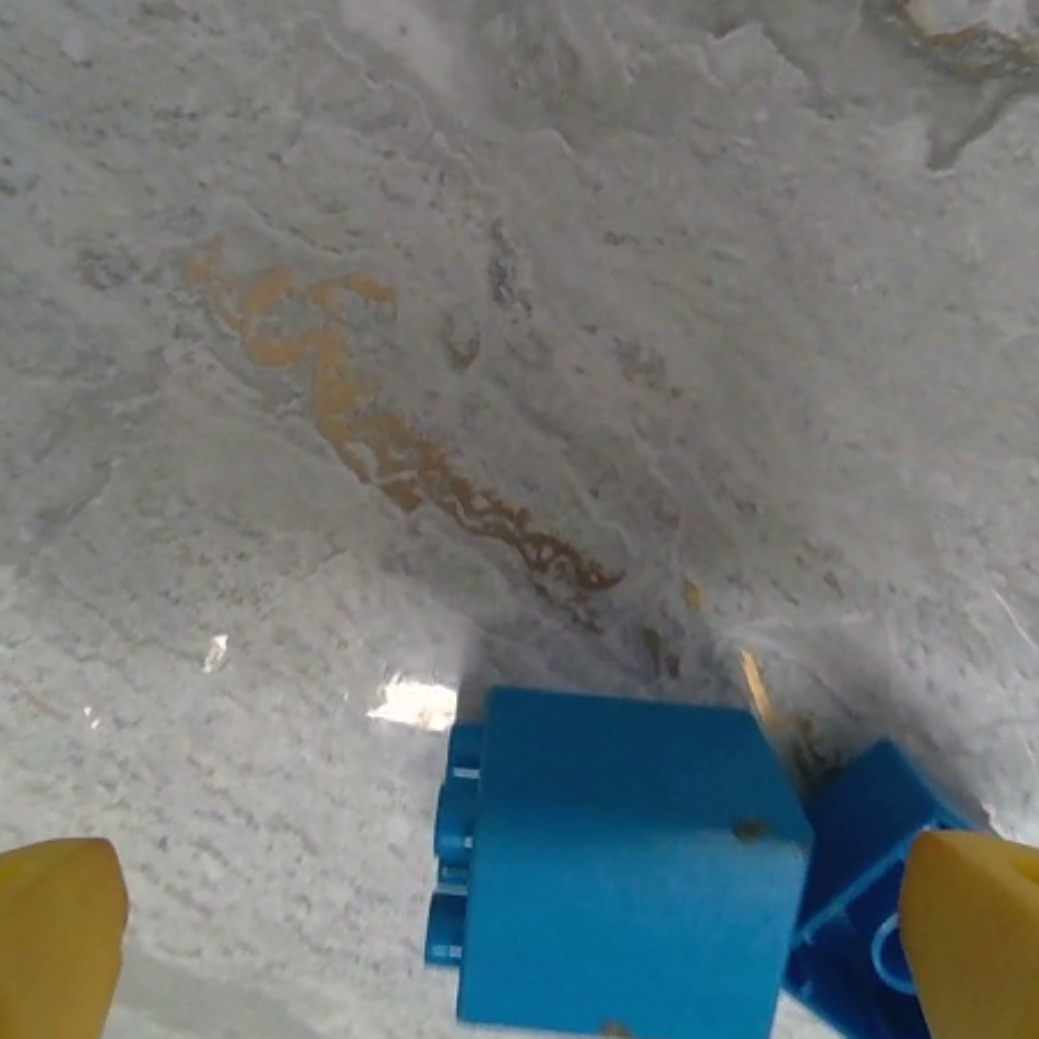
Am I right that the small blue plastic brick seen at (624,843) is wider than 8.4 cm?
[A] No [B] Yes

A

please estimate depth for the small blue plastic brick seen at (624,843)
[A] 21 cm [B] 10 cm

B

